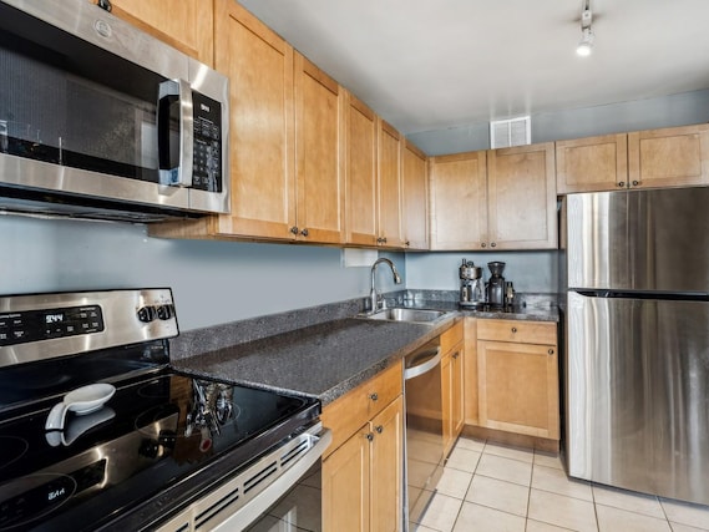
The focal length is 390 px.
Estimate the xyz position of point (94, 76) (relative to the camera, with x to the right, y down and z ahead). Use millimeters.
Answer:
(-575, -418, 826)

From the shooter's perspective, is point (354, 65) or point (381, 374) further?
point (354, 65)

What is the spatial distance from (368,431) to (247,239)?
2.65 feet

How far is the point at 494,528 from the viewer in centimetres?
184

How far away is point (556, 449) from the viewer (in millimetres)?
2552

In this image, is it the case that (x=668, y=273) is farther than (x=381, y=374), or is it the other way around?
(x=668, y=273)

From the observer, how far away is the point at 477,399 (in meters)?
2.68

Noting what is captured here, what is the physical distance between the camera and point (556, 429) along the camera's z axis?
97.9 inches

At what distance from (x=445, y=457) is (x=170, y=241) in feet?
6.34

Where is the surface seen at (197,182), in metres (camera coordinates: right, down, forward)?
(-0.43, -0.23, 1.05)

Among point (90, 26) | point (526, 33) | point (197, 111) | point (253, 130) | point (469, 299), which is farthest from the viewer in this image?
point (469, 299)

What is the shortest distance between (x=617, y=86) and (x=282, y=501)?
3.01 meters

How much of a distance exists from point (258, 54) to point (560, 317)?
91.8 inches

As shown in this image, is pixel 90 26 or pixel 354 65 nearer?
pixel 90 26

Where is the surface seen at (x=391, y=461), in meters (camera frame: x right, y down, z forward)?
(0.14, 0.76, 1.51)

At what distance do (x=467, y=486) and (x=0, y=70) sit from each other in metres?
2.53

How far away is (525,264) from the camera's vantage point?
3103 mm

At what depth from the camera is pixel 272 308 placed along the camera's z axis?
1853 millimetres

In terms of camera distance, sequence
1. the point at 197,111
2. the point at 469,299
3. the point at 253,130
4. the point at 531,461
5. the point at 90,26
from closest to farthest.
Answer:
1. the point at 90,26
2. the point at 197,111
3. the point at 253,130
4. the point at 531,461
5. the point at 469,299

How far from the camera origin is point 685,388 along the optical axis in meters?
2.01

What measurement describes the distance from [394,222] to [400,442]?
1308 millimetres

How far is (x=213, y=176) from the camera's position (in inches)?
43.1

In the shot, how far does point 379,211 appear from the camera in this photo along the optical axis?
7.26 ft
